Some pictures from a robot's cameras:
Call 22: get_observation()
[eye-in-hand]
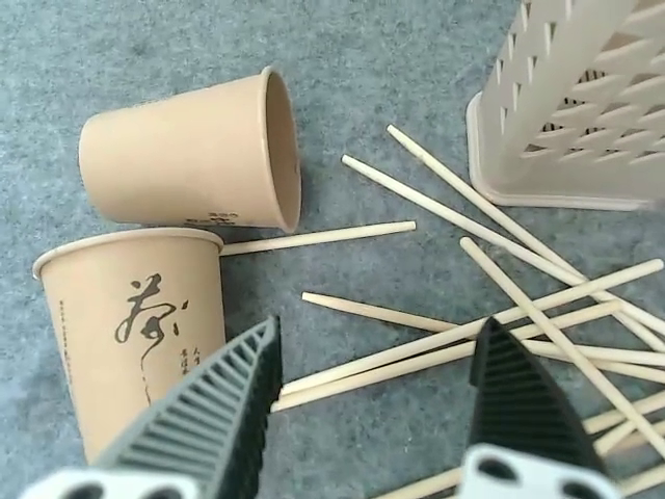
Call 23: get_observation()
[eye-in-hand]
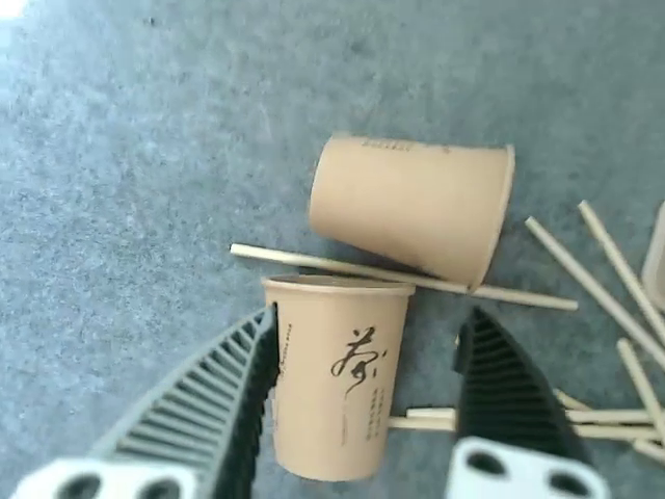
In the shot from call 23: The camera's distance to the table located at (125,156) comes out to 279 millimeters.
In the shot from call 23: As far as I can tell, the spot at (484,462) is 77 millimeters from the camera.
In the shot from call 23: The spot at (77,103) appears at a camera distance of 287 millimeters.
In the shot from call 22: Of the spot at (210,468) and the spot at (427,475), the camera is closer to the spot at (210,468).
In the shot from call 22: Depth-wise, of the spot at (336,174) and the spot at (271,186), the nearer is the spot at (271,186).
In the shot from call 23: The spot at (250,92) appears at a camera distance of 278 millimeters.
